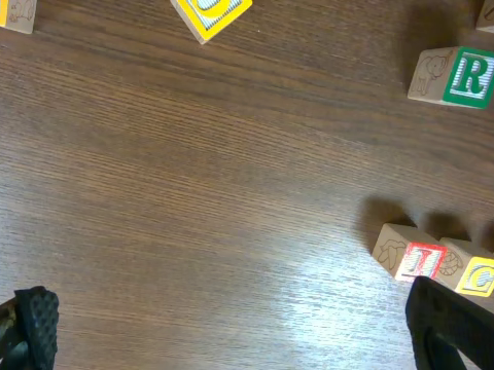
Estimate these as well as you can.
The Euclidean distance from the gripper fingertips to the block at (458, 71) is 189 mm.
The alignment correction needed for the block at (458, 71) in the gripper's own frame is 133 mm right and 48 mm up.
